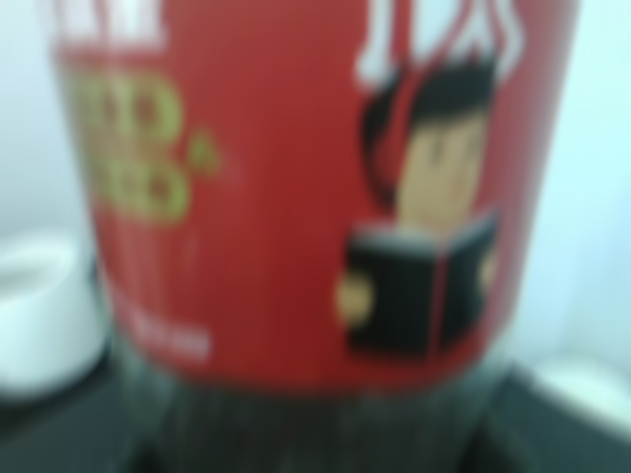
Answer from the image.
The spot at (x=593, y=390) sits 34.2cm from the camera.
